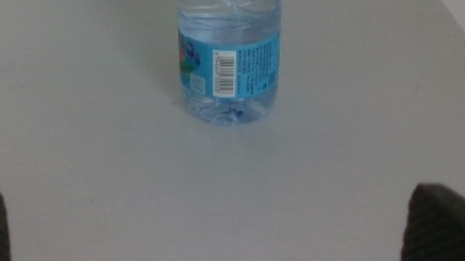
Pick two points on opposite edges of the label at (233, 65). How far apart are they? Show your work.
Actual span ≈ 5.9 cm
Edges: (180, 66), (277, 65)
Span in pixels = √((277 − 180)² + (66 − 65)²) = 97 px
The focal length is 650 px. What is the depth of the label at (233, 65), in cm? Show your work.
Depth = focal length × actual span ÷ span in pixels = 650 × 5.9 ÷ 97 = 39.5 cm
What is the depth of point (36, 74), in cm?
48.7
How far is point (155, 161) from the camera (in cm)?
38.9
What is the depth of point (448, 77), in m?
0.465
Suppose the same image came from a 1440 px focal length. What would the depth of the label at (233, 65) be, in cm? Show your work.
Depth = focal length × actual span ÷ span in pixels = 1440 × 5.9 ÷ 97 = 87.6 cm
